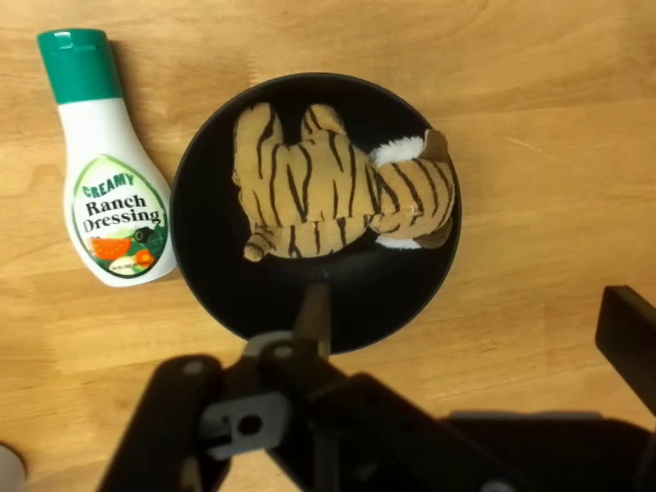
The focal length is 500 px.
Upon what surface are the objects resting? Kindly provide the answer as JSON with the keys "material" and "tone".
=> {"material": "wood", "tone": "light brown"}
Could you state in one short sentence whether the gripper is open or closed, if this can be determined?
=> The state of the gripper cannot be determined with certainty, as its mechanism is blurred and partly out of view.
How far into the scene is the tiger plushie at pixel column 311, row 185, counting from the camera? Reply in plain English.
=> The z-distance from the camera to the tiger plushie at pixel column 311, row 185 is 0.262 metres.
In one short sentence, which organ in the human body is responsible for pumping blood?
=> The heart is responsible for pumping blood throughout the human body.
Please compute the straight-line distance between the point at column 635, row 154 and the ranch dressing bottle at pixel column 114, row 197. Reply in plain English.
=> The Euclidean distance from the point at column 635, row 154 to the ranch dressing bottle at pixel column 114, row 197 measures 0.372 metres.
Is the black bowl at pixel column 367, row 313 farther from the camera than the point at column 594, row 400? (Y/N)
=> N
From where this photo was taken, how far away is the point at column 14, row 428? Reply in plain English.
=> The point at column 14, row 428 lies at roughly 0.381 metres from the camera.
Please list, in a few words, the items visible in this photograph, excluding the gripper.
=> Ranch dressing bottle, black bowl, striped plush toy, partial white object
